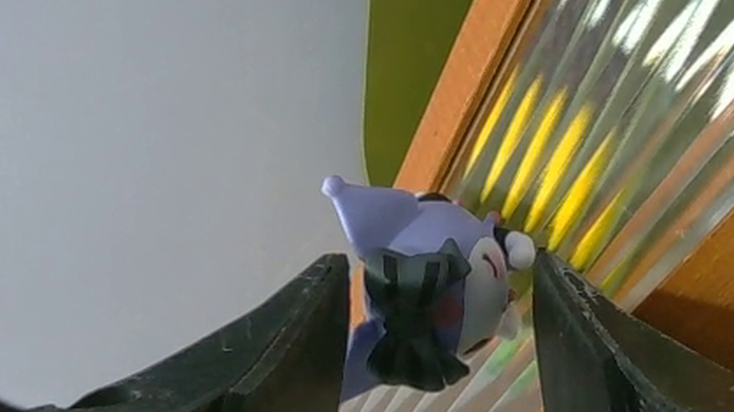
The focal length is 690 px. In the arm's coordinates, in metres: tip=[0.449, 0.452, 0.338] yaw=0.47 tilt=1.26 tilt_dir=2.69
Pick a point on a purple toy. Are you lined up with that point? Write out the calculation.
Purple toy: pixel (428, 258)
Going straight down, the gripper lands at: (495, 264)
Gap right in the image: about 0.010 m (measured in the arm's xy plane; from this camera angle, the point appears left of the landing spot)
Gap up in the image: about 0.004 m
Image right, in the arm's axes = (cos(yaw), sin(yaw)) = (cos(0.47), sin(0.47)) = (0.892, 0.453)
Image up, in the arm's axes = (-sin(yaw), cos(yaw)) = (-0.453, 0.892)
Move = gap right * image right + gap up * image up = 0.010 * (0.892, 0.453) + 0.004 * (-0.453, 0.892) = (0.007, 0.008) m
New position = tip + move = (0.449, 0.452) + (0.007, 0.008) = (0.456, 0.460) m
Length of the move = sqrt(0.007^2 + 0.008^2) = 0.011 m
Lined up (within 0.02 m)? 0.011 < 0.02, so yes
